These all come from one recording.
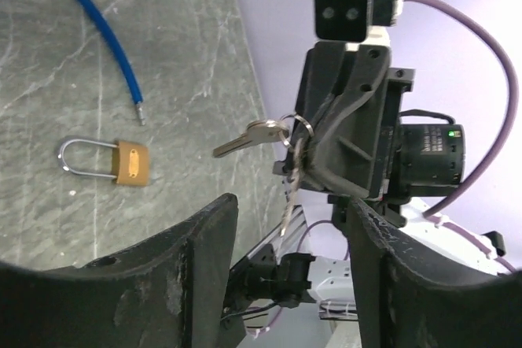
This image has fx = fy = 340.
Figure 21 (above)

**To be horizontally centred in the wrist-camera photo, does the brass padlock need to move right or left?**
Right

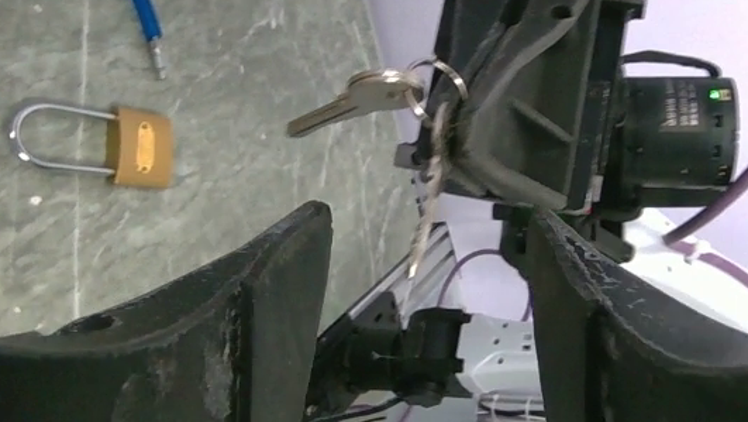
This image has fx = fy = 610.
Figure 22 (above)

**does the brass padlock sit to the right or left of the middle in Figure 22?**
Left

